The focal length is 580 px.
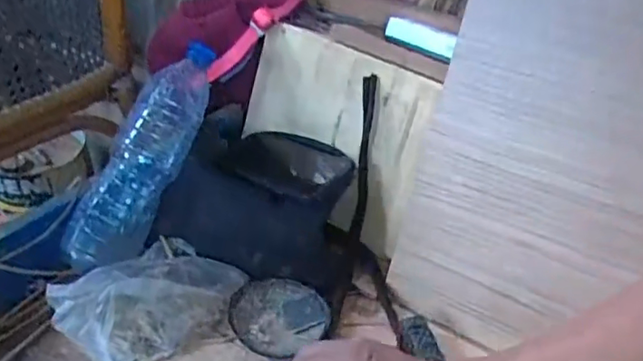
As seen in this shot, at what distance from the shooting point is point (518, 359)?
0.373 m

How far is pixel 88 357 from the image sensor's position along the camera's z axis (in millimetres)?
551

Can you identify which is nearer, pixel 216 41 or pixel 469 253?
pixel 469 253

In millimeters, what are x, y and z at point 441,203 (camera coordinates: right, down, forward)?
(124, 24, 595)

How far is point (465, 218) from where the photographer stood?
0.584 metres

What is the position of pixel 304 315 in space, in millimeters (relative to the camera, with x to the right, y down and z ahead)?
(-18, 140, 598)

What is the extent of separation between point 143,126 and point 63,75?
0.685ft

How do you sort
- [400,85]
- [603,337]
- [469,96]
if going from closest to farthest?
1. [603,337]
2. [469,96]
3. [400,85]

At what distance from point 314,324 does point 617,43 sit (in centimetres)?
38.2

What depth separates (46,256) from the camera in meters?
0.577

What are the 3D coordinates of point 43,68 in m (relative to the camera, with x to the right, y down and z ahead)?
(-0.342, -0.138, 0.713)

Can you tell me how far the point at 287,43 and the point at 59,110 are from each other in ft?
1.003

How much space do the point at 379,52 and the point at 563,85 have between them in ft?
0.694

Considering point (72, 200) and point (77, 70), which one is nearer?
point (72, 200)

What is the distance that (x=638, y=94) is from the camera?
48.0 centimetres

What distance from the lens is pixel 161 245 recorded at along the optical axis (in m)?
0.646

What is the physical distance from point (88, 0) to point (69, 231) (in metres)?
0.316

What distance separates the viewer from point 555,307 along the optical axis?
1.777ft

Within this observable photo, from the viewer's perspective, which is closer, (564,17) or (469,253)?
(564,17)

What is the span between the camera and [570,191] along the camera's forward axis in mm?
522

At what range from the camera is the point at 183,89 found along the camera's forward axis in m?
0.629

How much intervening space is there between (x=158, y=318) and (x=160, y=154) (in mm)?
173

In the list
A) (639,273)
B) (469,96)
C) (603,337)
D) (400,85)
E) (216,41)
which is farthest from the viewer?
(216,41)
